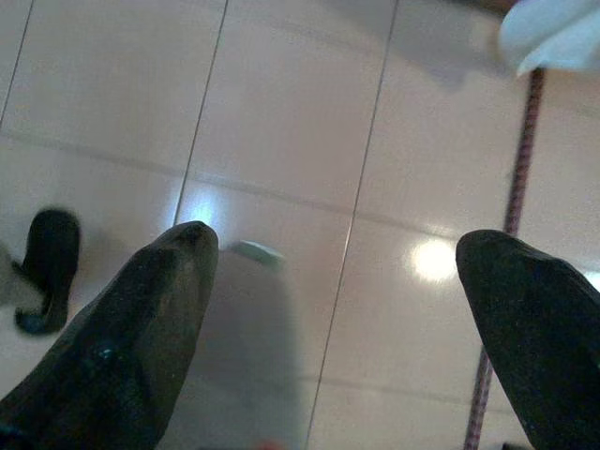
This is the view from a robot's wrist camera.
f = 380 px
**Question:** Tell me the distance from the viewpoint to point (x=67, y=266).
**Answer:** 572 millimeters.

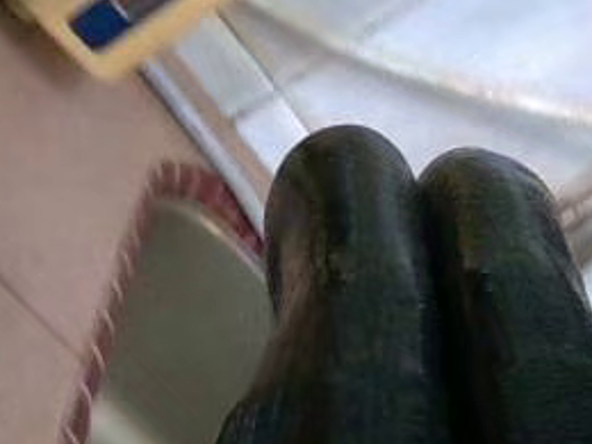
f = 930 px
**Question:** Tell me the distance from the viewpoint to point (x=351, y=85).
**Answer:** 541 millimeters.

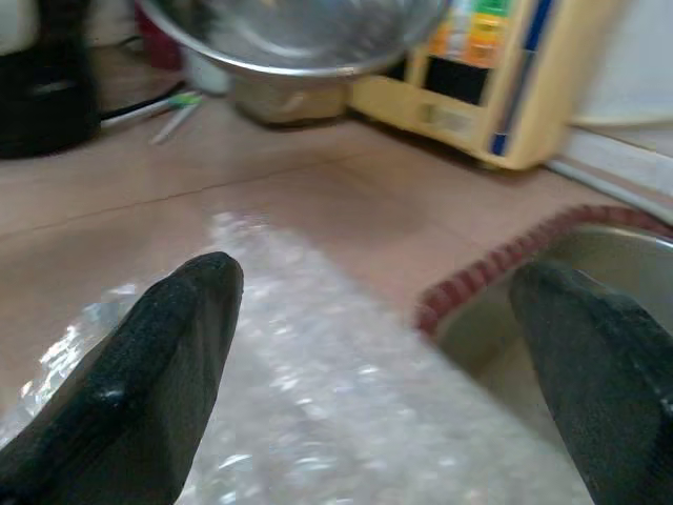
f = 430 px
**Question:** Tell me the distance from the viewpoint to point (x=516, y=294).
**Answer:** 100 millimeters.

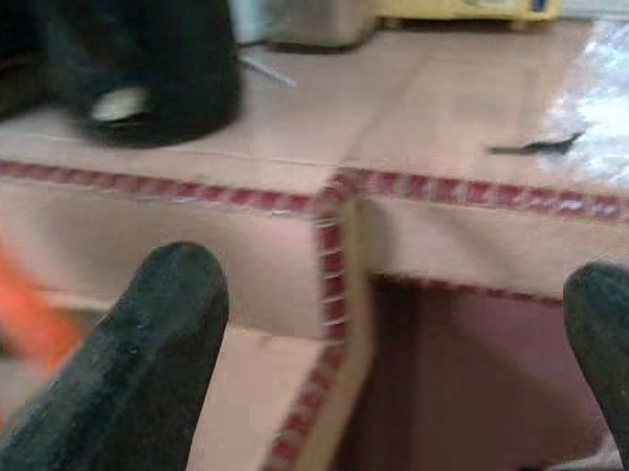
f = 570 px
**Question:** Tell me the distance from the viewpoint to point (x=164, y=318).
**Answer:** 79 millimeters.

